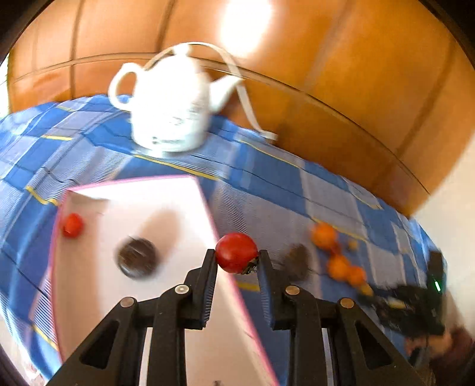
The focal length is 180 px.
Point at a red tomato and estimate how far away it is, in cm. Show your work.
Location: (236, 249)
Edge pixels: (221, 266), (249, 236)
Span in the image = sqrt((249 - 221)^2 + (266 - 236)^2) = 41 px
Physical span ≈ 2.6 cm
Depth = focal length * physical span / span in the image = 180 * 2.6 / 41 = 11.4 cm
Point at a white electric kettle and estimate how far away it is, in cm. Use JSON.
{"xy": [174, 99], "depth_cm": 23.0}
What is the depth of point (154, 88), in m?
0.216
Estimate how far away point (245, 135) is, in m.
0.439
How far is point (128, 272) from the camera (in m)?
0.146
